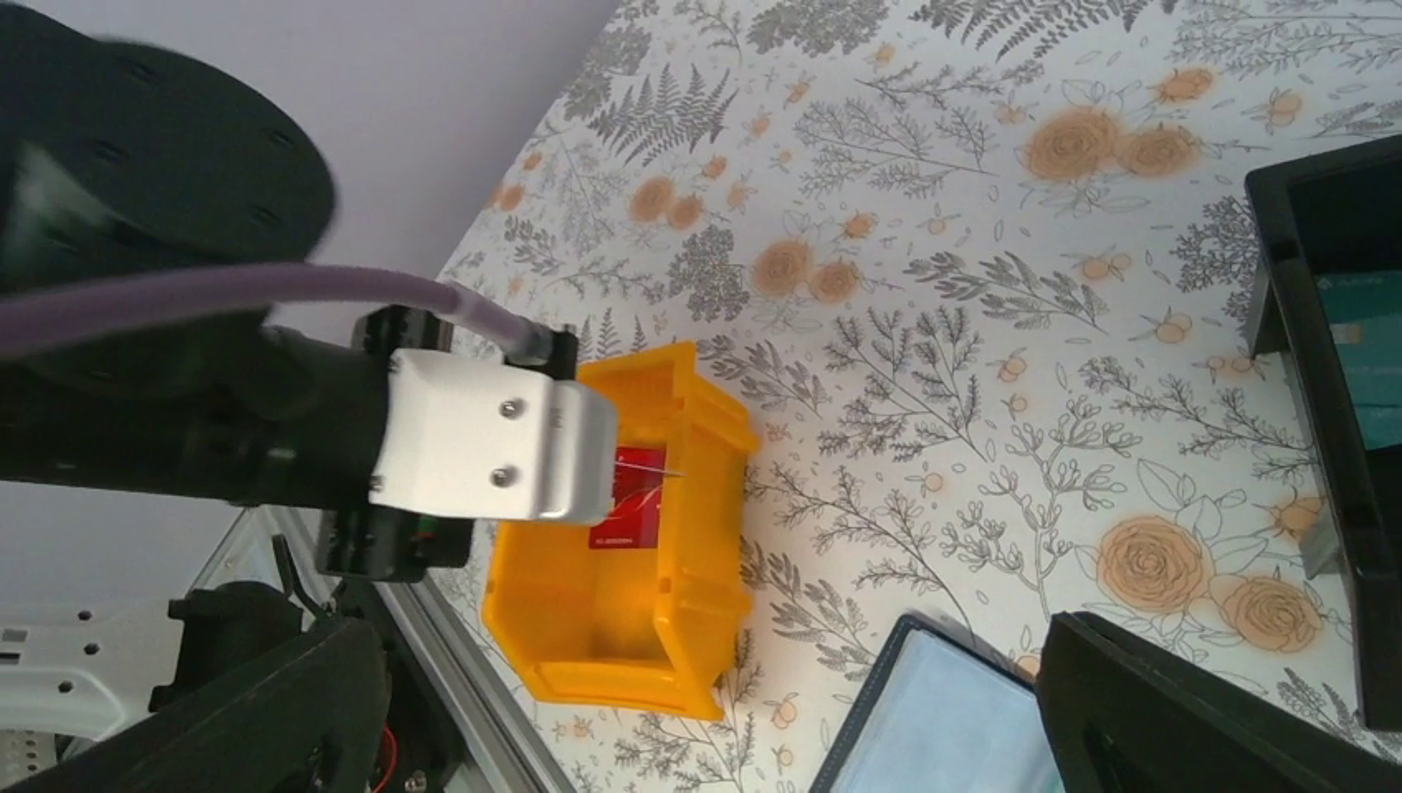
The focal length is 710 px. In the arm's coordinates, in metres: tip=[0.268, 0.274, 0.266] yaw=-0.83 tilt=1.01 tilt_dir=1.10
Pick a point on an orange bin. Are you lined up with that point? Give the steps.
Orange bin: at (610, 620)
Where the gripper would land if lowered vertically: (1036, 725)
Gap right in the picture ≈ -0.222 m
Gap up in the picture ≈ 0.062 m
Picture right, in the arm's axes = (cos(yaw), sin(yaw)) = (cos(-0.83), sin(-0.83)) = (0.675, -0.738)
Picture up, in the arm's axes = (-sin(yaw), cos(yaw)) = (0.738, 0.675)
Move = gap right × picture right + gap up × picture up = -0.222 × (0.675, -0.738) + 0.062 × (0.738, 0.675) = (-0.104, 0.206) m
Target = tip + move = (0.268, 0.274) + (-0.104, 0.206) = (0.164, 0.480) m
Distance to move = √((-0.104)² + 0.206²) = 0.231 m
Lined up (within 0.02 m)? 0.231 ≥ 0.02, so no
